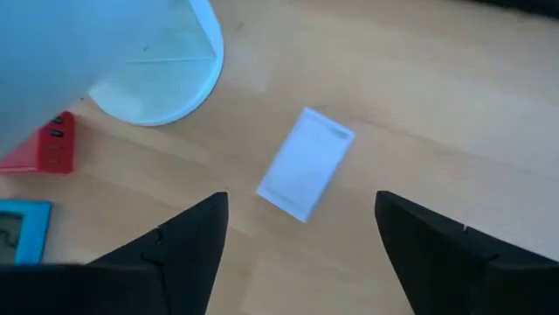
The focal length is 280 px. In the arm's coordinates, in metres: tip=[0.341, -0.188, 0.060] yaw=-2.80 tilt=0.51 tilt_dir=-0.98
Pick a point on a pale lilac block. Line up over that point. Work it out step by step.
Pale lilac block: at (305, 164)
Where the gripper would land: (309, 201)
Gap right in the picture ≈ -0.003 m
Gap up in the picture ≈ 0.022 m
Picture right, in the arm's axes = (cos(yaw), sin(yaw)) = (cos(-2.80), sin(-2.80)) = (-0.942, -0.335)
Picture up, in the arm's axes = (-sin(yaw), cos(yaw)) = (0.335, -0.942)
Move = gap right × picture right + gap up × picture up = -0.003 × (-0.942, -0.335) + 0.022 × (0.335, -0.942) = (0.010, -0.020) m
New position = tip + move = (0.341, -0.188) + (0.010, -0.020) = (0.351, -0.208) m
Distance to move = √(0.010² + (-0.020)²) = 0.022 m
Already lined up (within 0.02 m)? 0.022 ≥ 0.02, so no
